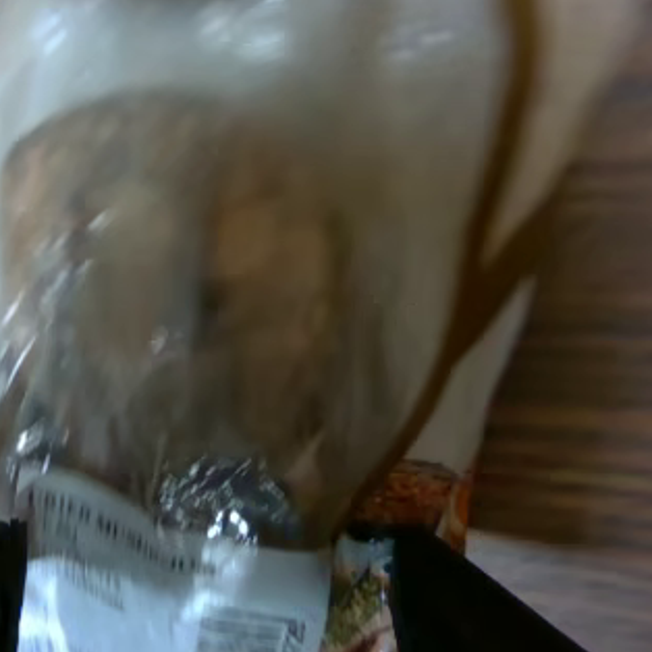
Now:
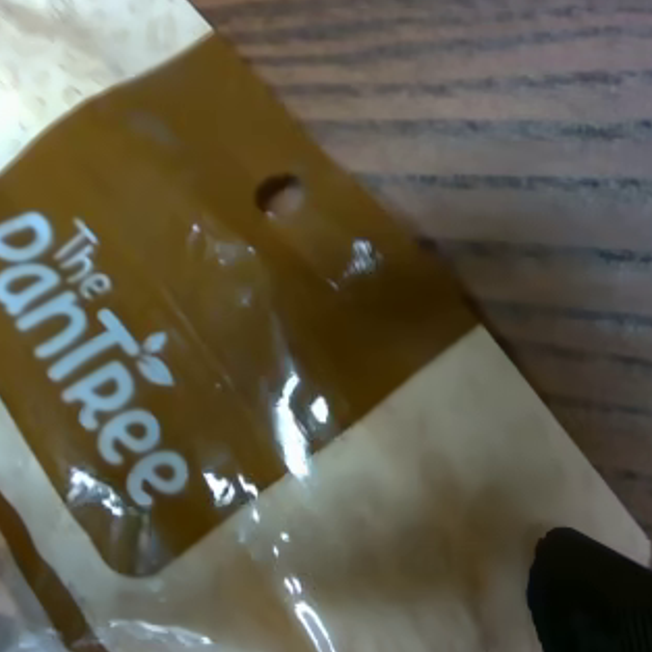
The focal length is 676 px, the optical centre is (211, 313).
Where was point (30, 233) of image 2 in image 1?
out of view
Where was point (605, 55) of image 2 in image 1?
out of view
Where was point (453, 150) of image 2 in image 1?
out of view
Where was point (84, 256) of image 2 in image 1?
out of view
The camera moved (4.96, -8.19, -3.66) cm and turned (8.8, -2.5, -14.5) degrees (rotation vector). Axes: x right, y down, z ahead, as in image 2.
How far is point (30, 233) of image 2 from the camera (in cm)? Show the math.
Match in image 1: out of view, so can't triangulate
Estimated depth ≈ 12.3 cm
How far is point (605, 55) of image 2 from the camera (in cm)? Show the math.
Match in image 1: out of view, so can't triangulate
Estimated depth ≈ 10.1 cm
